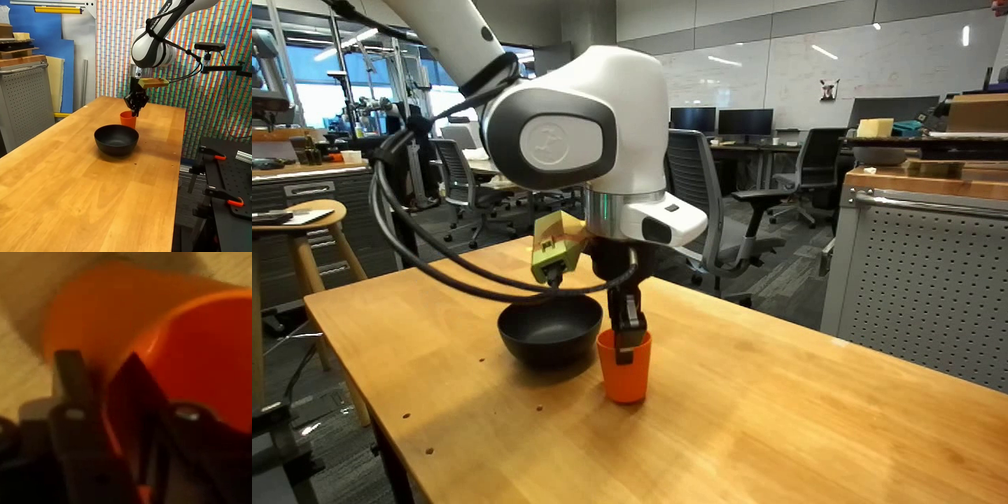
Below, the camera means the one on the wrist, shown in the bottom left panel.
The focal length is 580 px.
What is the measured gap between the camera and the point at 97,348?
0.175 metres

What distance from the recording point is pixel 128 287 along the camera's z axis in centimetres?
19.5

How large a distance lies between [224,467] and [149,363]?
15.1cm

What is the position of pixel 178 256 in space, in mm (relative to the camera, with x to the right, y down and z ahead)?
(21, -50, 243)

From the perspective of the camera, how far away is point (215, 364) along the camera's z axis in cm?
22.9

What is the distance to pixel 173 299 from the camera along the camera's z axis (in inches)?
6.61

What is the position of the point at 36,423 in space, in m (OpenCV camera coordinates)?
(-0.020, 0.010, 0.133)

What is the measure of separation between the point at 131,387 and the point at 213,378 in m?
0.081

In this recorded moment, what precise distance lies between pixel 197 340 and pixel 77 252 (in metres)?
0.058

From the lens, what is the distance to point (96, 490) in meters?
0.097

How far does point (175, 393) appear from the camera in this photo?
0.247m

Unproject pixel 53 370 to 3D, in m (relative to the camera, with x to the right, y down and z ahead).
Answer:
(-0.019, -0.002, 0.158)

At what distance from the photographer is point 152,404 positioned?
142mm

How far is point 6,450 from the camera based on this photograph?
0.114 meters

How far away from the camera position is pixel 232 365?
22.2cm
